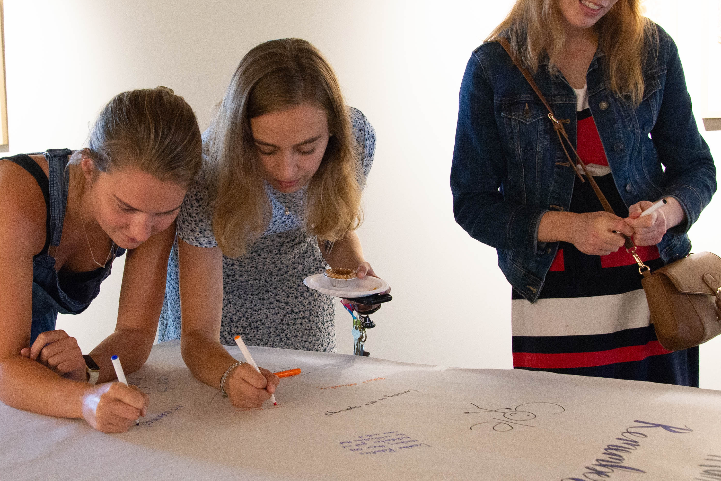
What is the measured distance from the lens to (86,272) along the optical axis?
5.75 feet

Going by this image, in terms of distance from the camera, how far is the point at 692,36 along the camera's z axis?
119 inches

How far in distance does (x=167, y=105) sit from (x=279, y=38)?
167 centimetres

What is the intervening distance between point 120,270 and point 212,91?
0.88m

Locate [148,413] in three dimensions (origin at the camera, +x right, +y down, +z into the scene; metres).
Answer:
(-0.32, 0.26, 1.42)

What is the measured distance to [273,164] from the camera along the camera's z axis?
67.0 inches

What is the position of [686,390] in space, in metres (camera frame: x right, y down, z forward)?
(0.50, 0.23, 1.56)

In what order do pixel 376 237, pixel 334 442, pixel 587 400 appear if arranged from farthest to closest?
1. pixel 376 237
2. pixel 587 400
3. pixel 334 442

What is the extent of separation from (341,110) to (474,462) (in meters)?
0.83

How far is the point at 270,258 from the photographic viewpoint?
1.98 m

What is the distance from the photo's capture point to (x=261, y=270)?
2.01 metres

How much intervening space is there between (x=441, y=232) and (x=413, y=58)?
63cm

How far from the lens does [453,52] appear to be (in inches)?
134

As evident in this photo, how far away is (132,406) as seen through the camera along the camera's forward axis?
129 centimetres

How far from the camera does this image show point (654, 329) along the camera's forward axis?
1.79 metres

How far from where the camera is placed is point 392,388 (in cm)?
159

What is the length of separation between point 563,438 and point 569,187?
694 mm

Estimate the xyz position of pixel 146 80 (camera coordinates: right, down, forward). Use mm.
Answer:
(-926, -693, 4090)

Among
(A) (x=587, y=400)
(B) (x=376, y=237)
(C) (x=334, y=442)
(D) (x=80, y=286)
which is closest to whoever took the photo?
(C) (x=334, y=442)

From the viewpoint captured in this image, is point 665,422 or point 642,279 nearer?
point 665,422

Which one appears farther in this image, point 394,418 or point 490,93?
point 490,93

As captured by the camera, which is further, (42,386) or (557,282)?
(557,282)

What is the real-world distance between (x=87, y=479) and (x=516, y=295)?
1041 millimetres
